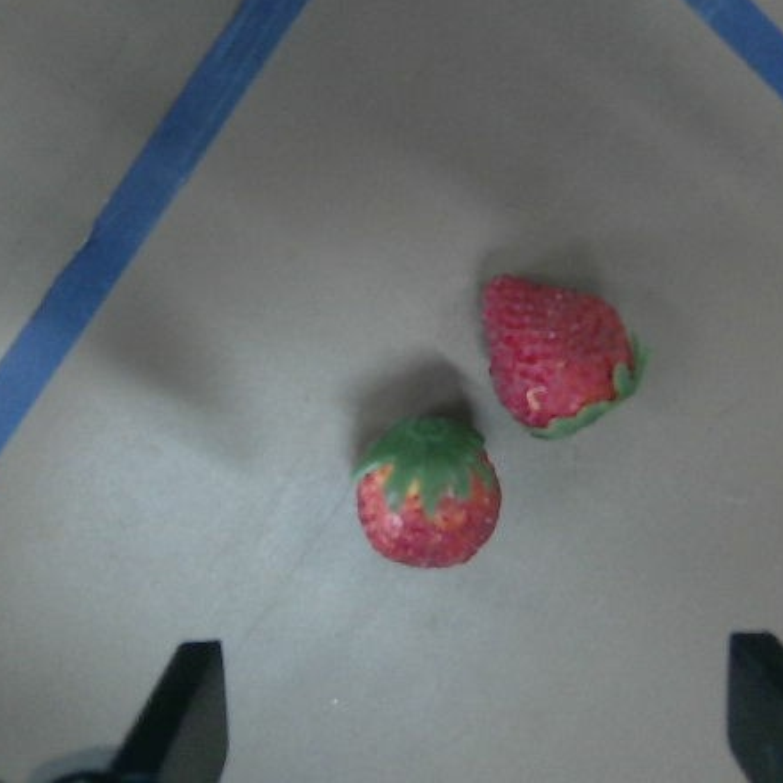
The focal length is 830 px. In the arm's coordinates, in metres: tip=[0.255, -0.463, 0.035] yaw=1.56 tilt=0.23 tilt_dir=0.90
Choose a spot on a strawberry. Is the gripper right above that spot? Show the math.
Strawberry: pixel (427, 479)
Spot straight below the gripper: (428, 556)
Error right in the picture ~ -0.004 m
Error up in the picture ~ 0.031 m
Picture right, in the arm's axes = (cos(yaw), sin(yaw)) = (cos(1.56), sin(1.56)) = (0.011, 1.000)
Picture up, in the arm's axes = (-sin(yaw), cos(yaw)) = (-1.000, 0.011)
Move = error right * picture right + error up * picture up = -0.004 * (0.011, 1.000) + 0.031 * (-1.000, 0.011) = (-0.031, -0.004) m
Goal = tip + move = (0.255, -0.463) + (-0.031, -0.004) = (0.224, -0.467) m
Distance to move = sqrt((-0.031)**2 + (-0.004)**2) = 0.031 m
Lined up (within 0.02 m)? 0.031 >= 0.02, so no
